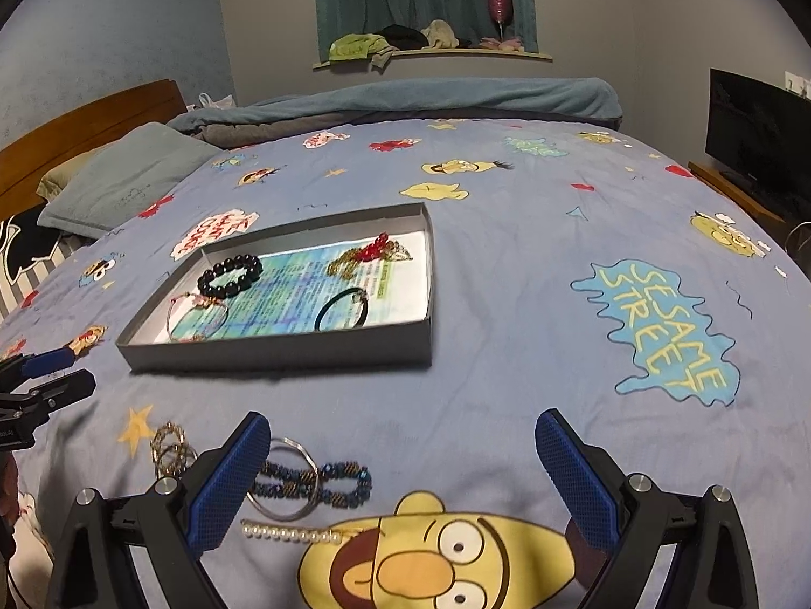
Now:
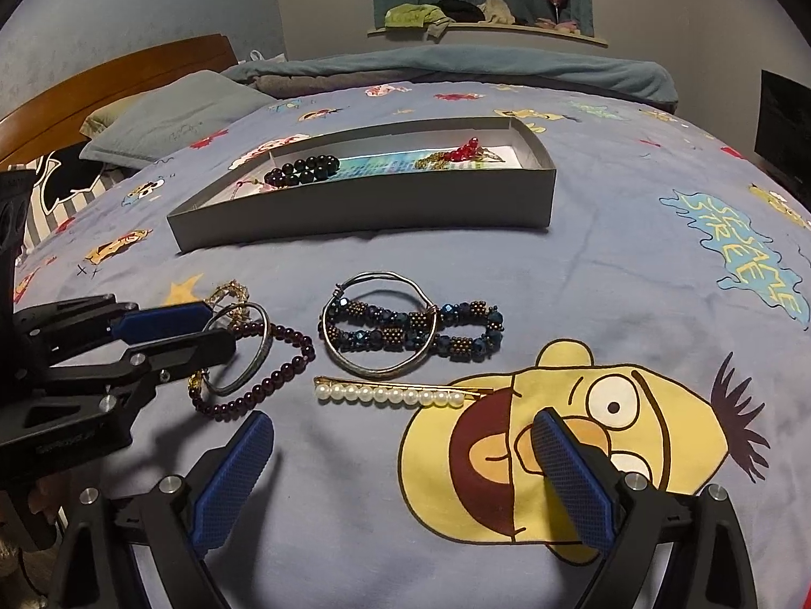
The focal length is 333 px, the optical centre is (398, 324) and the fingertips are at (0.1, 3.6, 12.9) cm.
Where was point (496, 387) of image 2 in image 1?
[366, 528]
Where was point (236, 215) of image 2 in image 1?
[171, 352]
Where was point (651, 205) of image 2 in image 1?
[559, 296]
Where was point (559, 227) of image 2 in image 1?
[445, 356]
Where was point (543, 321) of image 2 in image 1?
[406, 473]
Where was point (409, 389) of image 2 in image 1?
[302, 531]
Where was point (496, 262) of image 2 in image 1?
[373, 414]
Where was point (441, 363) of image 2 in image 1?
[326, 508]
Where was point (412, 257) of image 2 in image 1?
[306, 412]
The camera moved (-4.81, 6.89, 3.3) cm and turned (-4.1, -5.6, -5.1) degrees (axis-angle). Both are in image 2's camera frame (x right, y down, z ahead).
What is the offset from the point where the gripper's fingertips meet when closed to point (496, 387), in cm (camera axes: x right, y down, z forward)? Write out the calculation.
In image 1: (366, 528)
Lens distortion: too large to triangulate
Depth ≈ 12.0 cm
Right of the camera ≈ 3.7 cm
Down from the camera ≈ 2.4 cm
From the fingertips = (right, down, depth) − fingertips = (3.7, 2.4, 12.0) − (0.1, 3.6, 12.9) = (3.6, -1.2, -0.9) cm
If I closed now, would that point be between the fingertips? maybe
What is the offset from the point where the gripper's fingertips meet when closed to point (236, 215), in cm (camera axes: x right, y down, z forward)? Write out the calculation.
In image 1: (171, 352)
Lens distortion: too large to triangulate
Depth ≈ 20.7 cm
Right of the camera ≈ -11.6 cm
Down from the camera ≈ -7.7 cm
From the fingertips = (right, down, depth) − fingertips = (-11.6, -7.7, 20.7) − (0.1, 3.6, 12.9) = (-11.7, -11.3, 7.8) cm
If I closed now, would that point be between the fingertips? no
